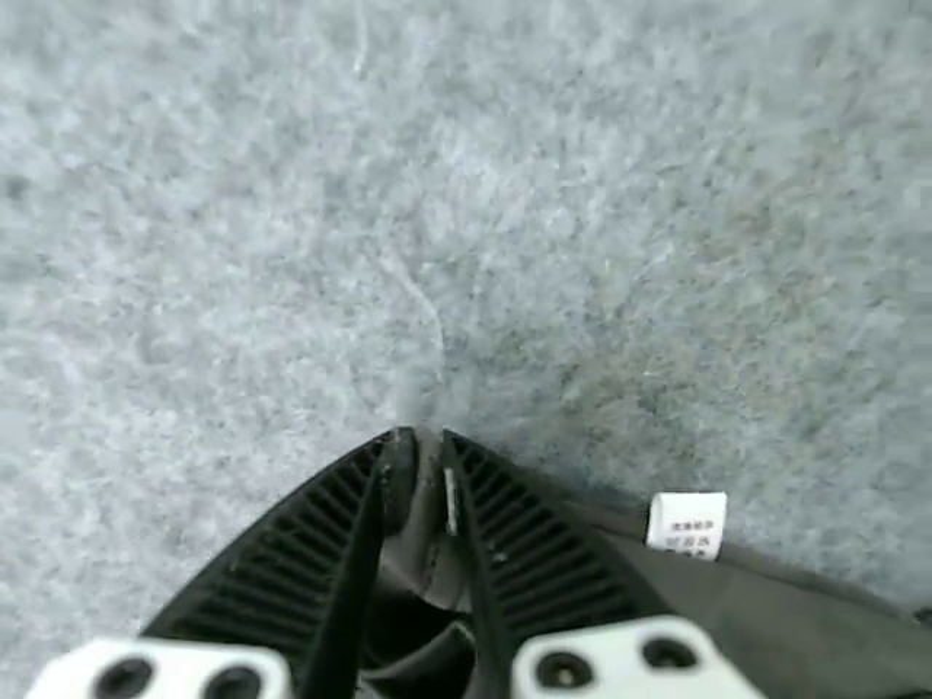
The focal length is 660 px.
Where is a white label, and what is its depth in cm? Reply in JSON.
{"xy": [685, 526], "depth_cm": 13.9}
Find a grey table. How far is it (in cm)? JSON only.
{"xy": [439, 175], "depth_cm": 11.1}
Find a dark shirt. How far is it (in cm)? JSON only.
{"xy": [787, 613], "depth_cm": 14.3}
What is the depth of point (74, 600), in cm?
13.9
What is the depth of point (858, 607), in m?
0.147
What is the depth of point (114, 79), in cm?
10.3
